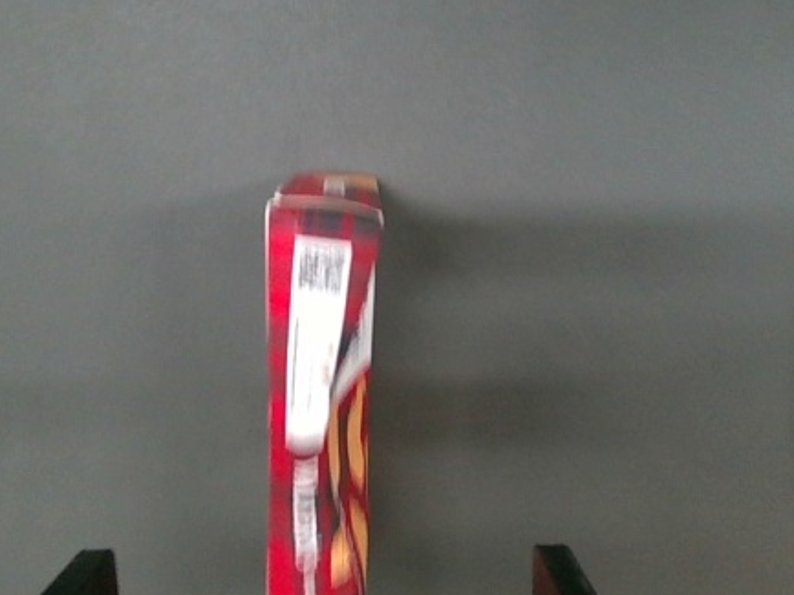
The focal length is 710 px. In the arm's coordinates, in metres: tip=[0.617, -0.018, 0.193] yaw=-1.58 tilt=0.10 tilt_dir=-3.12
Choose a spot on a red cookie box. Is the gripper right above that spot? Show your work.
Red cookie box: at (324, 498)
Spot straight below the gripper: (336, 399)
Gap right in the picture ≈ -0.005 m
Gap up in the picture ≈ -0.041 m
Picture right, in the arm's axes = (cos(yaw), sin(yaw)) = (cos(-1.58), sin(-1.58)) = (-0.009, -1.000)
Picture up, in the arm's axes = (-sin(yaw), cos(yaw)) = (1.000, -0.009)
Move = gap right × picture right + gap up × picture up = -0.005 × (-0.009, -1.000) + (-0.041) × (1.000, -0.009) = (-0.041, 0.005) m
New position = tip + move = (0.617, -0.018) + (-0.041, 0.005) = (0.576, -0.013) m
Length of the move = √((-0.041)² + 0.005²) = 0.041 m
Lined up (within 0.02 m)? 0.041 ≥ 0.02, so no
